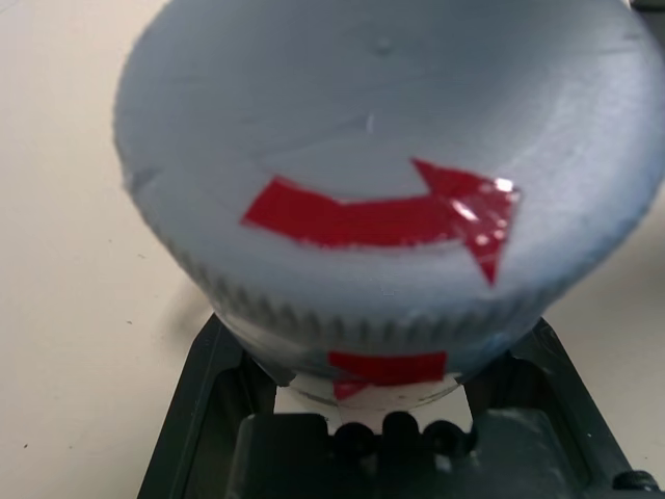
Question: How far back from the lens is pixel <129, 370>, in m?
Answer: approximately 0.201m

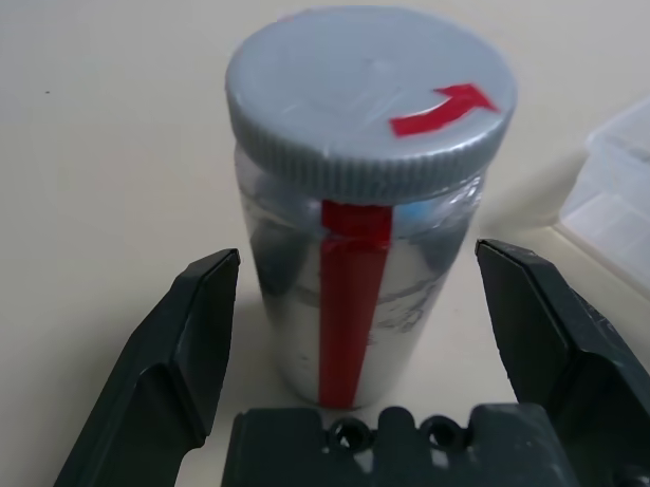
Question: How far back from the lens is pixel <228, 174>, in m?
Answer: approximately 0.218m

